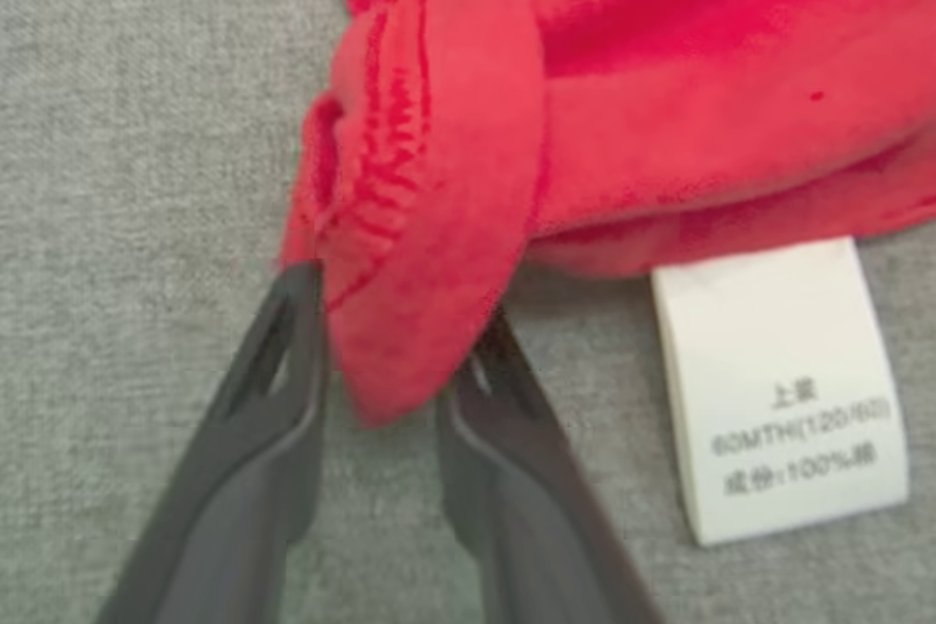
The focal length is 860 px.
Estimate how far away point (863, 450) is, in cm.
9.7
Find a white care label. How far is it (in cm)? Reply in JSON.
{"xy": [784, 389], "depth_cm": 9.8}
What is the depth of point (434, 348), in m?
0.087
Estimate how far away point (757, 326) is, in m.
0.099
